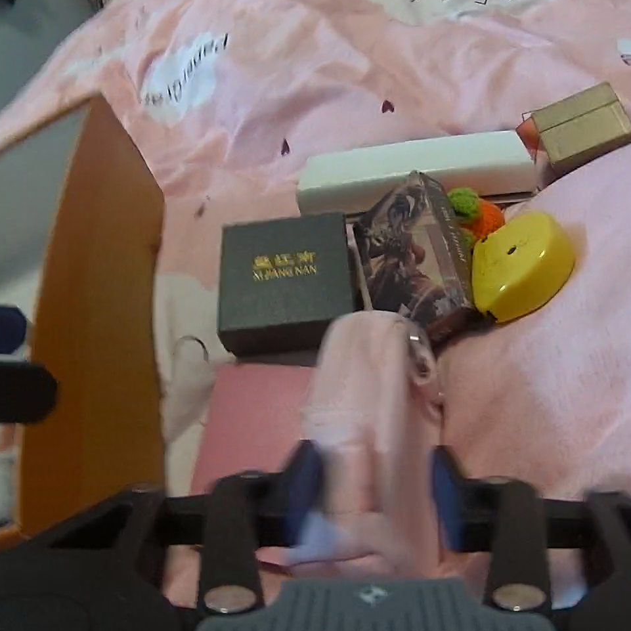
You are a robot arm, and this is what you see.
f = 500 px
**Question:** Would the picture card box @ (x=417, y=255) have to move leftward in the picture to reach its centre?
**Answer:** Yes

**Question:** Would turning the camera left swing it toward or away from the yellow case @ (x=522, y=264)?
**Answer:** Away from

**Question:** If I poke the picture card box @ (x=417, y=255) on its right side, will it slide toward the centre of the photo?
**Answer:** Yes

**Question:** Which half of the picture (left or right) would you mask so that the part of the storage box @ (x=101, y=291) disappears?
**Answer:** Left

